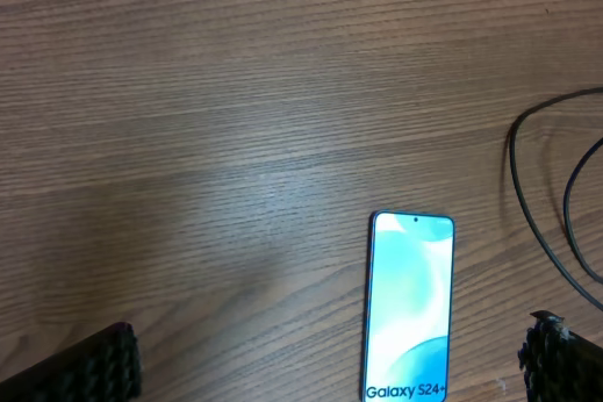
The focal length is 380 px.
From the hand's current position, the phone at (410, 243) is to the right.
